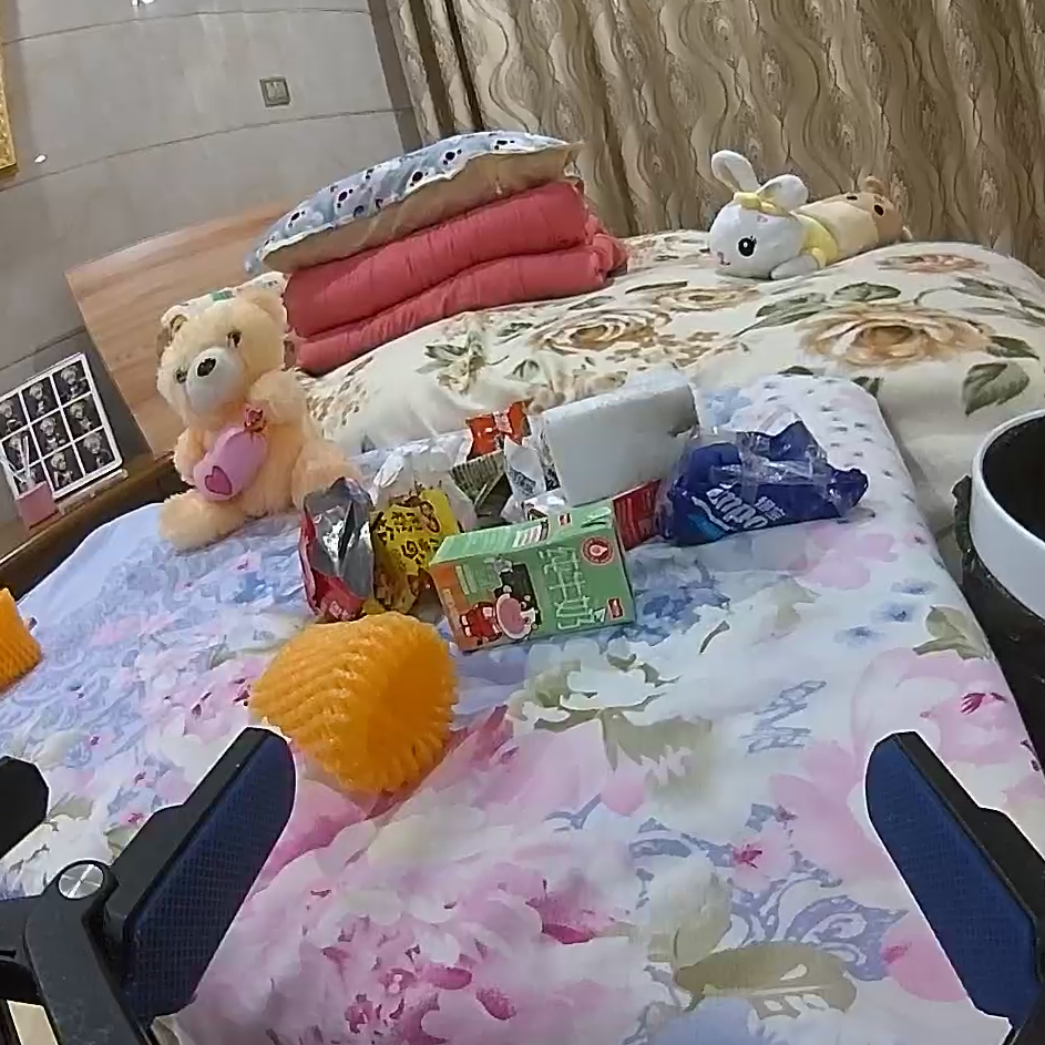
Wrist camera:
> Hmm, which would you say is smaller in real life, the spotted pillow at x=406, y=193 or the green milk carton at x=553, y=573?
The green milk carton.
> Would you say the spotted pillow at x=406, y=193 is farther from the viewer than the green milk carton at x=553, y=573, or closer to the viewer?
Farther.
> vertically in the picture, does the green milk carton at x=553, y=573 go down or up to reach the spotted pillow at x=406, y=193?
Up.
